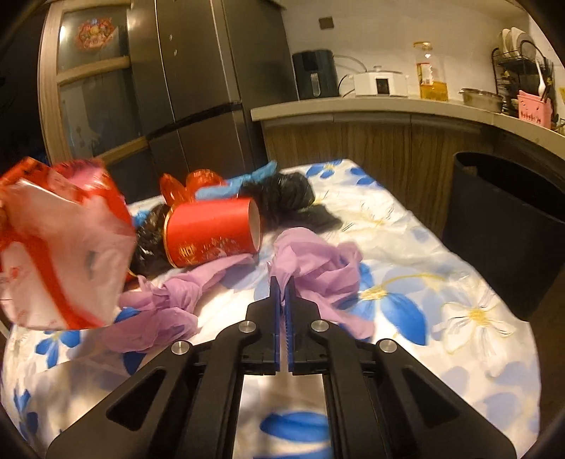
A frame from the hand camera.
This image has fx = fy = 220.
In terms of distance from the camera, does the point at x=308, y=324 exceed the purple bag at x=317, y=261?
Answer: no
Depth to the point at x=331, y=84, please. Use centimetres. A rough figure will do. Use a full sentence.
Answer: The point at x=331, y=84 sits 91 centimetres from the camera.
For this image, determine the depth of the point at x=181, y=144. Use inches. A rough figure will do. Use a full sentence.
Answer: The point at x=181, y=144 sits 37 inches from the camera.
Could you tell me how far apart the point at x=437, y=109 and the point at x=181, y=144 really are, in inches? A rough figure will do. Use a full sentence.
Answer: The point at x=437, y=109 and the point at x=181, y=144 are 44 inches apart.
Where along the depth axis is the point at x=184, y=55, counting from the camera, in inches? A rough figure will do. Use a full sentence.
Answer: From where the picture was taken, the point at x=184, y=55 is about 25 inches away.
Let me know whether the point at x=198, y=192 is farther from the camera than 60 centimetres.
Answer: no
